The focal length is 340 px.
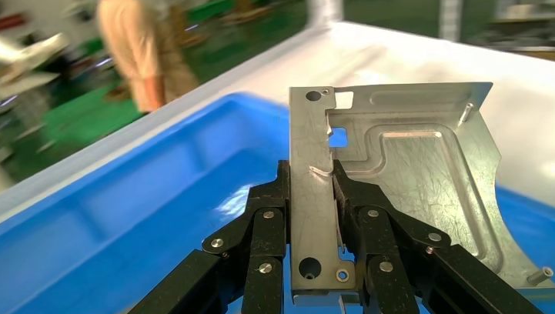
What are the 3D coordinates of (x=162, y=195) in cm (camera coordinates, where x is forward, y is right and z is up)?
(34.9, -11.9, -4.0)

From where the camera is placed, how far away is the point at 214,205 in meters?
0.344

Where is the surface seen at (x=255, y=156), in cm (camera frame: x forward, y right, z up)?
(39.3, -2.5, 0.0)

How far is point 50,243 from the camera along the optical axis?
0.937ft

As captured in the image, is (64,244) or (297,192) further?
(64,244)

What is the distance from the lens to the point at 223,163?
389 mm

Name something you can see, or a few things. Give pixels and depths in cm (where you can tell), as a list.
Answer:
- sheet-metal bracket (392,183)
- blue bin (98,229): 31.2 cm

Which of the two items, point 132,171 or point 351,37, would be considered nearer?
point 132,171

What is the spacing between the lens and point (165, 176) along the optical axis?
0.346 metres

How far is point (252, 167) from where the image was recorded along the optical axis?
380 mm

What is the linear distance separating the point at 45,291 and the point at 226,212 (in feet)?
0.553

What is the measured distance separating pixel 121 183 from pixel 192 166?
7.5 centimetres

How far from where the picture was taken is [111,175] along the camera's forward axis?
0.306 m

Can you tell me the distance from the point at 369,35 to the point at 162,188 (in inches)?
18.10

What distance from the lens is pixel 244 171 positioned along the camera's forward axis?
0.377 meters

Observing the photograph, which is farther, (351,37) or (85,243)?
(351,37)

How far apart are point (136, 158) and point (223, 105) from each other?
0.107 metres

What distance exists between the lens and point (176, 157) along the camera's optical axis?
34.9cm
